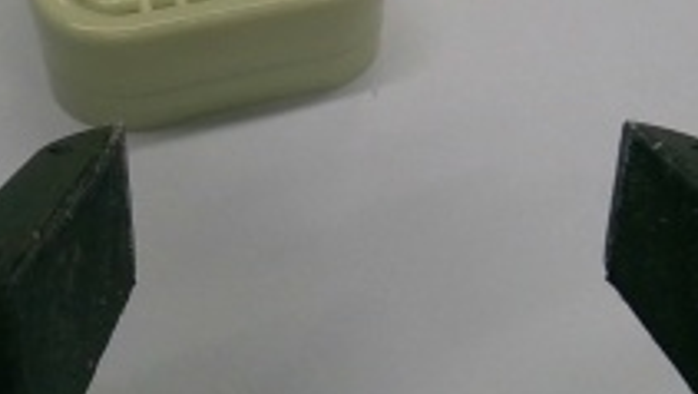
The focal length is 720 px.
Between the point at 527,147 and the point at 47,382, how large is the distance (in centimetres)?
13.6

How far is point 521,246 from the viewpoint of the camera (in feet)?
0.555

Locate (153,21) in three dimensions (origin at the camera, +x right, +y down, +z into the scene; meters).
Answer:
(-0.041, -0.037, 0.146)

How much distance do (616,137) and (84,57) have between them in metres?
0.131

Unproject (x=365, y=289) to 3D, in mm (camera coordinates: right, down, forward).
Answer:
(3, 20, 159)

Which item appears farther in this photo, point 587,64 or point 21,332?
point 587,64

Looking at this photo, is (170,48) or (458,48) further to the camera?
(458,48)

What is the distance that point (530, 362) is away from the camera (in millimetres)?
157

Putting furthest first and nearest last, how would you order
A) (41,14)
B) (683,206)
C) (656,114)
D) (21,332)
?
(656,114) → (41,14) → (683,206) → (21,332)

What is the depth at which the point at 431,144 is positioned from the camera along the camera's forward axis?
0.179 metres

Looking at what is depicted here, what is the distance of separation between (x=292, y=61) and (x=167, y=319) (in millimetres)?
65

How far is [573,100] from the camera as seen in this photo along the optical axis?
7.54 inches

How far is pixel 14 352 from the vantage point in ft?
0.220

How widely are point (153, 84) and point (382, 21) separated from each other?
0.070 meters

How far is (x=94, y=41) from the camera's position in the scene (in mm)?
144

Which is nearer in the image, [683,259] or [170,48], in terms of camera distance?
[683,259]

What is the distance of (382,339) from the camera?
0.506 ft

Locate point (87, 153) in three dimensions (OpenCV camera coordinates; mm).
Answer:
(-33, -6, 89)

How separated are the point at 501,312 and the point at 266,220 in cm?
5.5

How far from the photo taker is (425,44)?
195mm

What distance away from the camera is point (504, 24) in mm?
202

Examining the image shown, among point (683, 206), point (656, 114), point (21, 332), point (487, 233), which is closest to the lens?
point (21, 332)

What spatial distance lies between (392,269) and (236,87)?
0.183 feet
